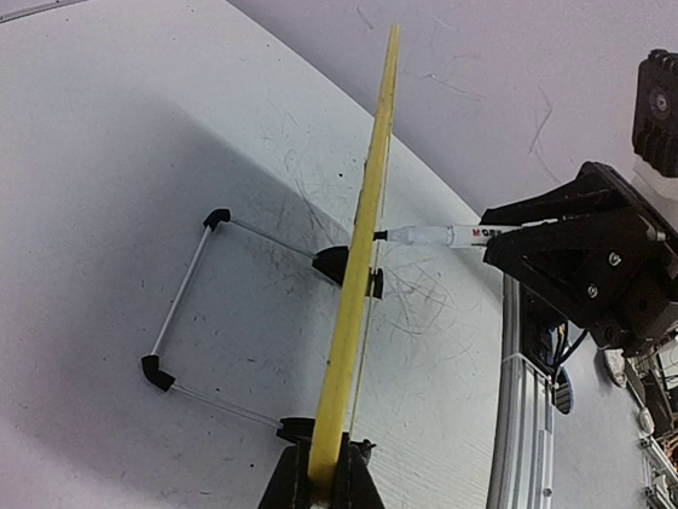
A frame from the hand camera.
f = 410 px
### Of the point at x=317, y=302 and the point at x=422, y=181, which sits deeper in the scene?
The point at x=422, y=181

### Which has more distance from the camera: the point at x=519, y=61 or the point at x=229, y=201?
The point at x=519, y=61

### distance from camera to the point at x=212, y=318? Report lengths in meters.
0.288 m

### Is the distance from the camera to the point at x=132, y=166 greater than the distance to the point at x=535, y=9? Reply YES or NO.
NO

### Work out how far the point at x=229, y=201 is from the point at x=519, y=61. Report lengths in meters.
0.492 m

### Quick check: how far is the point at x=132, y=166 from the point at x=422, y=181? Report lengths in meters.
0.434 m

